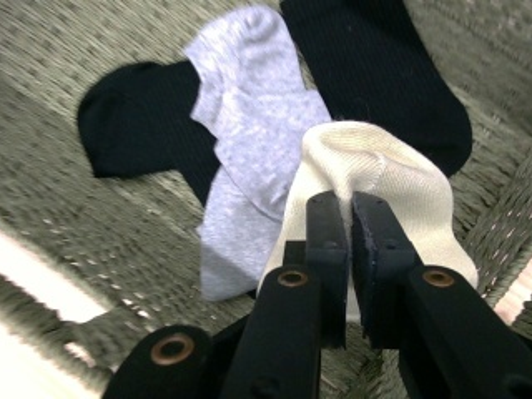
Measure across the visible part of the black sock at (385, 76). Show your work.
True size ≈ 7.2 cm
Opposite edges: (329, 109), (426, 53)
Size in pixels = √((426 - 329)² + (109 - 53)²) = 112 px
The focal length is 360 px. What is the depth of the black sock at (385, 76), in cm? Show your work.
Distance from the camera = focal length · true size / size in pixels = 360 · 7.2 / 112 = 23.1 cm
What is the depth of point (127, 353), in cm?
15.8
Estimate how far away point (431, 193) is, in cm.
15.1
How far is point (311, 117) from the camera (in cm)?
22.9
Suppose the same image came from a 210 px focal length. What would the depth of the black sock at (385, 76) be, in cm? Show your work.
Distance from the camera = focal length · true size / size in pixels = 210 · 7.2 / 112 = 13.5 cm
